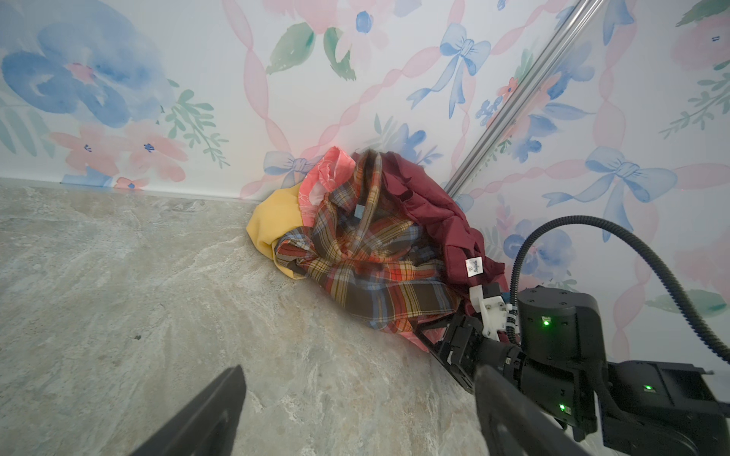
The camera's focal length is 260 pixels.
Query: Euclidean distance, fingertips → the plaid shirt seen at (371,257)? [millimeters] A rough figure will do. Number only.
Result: 285
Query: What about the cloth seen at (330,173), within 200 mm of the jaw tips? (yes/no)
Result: no
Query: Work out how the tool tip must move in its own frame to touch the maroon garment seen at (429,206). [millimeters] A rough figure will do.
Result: 116 right, 55 down, 313 forward
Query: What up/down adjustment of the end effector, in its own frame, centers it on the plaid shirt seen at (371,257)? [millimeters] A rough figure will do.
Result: 111 down
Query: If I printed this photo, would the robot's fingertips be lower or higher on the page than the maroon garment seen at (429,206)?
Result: lower
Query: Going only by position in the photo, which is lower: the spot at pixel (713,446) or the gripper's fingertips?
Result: the spot at pixel (713,446)
